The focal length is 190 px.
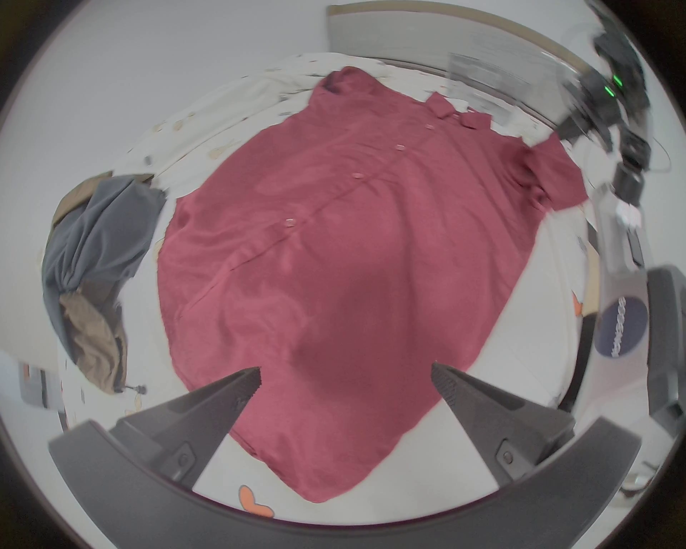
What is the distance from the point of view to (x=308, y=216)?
202 mm

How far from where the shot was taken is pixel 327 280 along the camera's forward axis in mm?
165

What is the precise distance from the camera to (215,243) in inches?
7.53

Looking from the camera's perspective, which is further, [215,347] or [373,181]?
[373,181]

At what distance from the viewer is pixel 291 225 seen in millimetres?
198

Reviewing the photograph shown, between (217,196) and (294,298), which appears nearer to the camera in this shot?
(294,298)

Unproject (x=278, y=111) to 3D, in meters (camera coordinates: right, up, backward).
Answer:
(-0.177, 0.443, -0.384)

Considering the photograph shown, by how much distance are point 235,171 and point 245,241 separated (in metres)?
0.129

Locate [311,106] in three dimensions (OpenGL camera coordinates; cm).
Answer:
(-6.6, 34.6, -29.5)

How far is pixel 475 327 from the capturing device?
5.37 inches

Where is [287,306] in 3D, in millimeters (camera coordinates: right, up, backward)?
(-48, -27, -156)

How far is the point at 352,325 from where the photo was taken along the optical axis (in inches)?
5.75

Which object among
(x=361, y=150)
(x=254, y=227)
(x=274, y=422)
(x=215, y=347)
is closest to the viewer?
(x=274, y=422)

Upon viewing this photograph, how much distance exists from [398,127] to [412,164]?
9.5 centimetres

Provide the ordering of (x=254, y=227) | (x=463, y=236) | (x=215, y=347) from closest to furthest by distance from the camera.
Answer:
(x=215, y=347)
(x=463, y=236)
(x=254, y=227)

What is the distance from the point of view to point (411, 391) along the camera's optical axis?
0.121 metres

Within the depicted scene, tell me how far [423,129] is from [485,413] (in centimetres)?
37.6

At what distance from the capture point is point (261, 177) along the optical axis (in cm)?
23.3

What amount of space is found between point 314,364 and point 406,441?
10.1cm

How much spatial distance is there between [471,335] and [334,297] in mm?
123

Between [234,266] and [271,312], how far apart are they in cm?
6.8

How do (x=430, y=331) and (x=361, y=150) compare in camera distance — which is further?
(x=361, y=150)

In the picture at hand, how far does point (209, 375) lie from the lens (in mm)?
134
